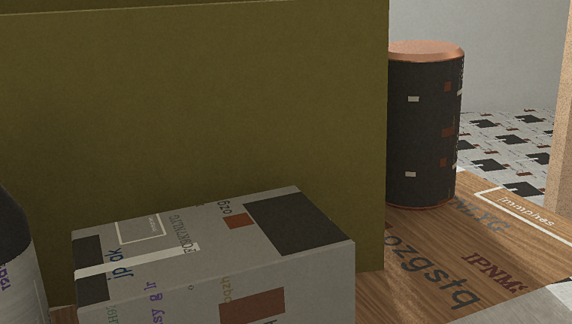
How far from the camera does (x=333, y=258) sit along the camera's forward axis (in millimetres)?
243

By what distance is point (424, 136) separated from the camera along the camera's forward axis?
0.402m

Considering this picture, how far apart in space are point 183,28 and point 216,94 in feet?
0.125

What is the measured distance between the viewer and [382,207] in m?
0.338

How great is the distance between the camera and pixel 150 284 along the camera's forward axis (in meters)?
0.221

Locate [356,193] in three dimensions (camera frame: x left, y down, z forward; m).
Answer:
(-0.043, 0.019, 0.333)

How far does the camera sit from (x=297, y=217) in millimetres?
268

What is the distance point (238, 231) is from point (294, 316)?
0.046 m

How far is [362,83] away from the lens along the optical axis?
30.8 cm

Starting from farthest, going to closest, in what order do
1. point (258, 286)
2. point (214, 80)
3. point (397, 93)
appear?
point (397, 93) > point (214, 80) > point (258, 286)

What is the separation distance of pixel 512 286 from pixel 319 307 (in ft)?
0.483

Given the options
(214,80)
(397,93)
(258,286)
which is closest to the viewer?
(258,286)

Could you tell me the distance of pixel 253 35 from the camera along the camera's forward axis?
29.2 centimetres

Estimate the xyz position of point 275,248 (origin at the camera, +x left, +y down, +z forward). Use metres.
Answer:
(0.005, 0.038, 0.242)

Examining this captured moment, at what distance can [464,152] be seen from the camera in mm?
2805

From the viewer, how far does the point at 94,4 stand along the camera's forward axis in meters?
0.644

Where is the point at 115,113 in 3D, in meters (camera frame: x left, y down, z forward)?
(0.091, -0.026, 0.298)

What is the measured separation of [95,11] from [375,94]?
0.154 meters

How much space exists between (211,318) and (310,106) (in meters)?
0.132

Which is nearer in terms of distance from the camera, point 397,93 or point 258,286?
point 258,286

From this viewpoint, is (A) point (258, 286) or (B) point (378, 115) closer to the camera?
(A) point (258, 286)
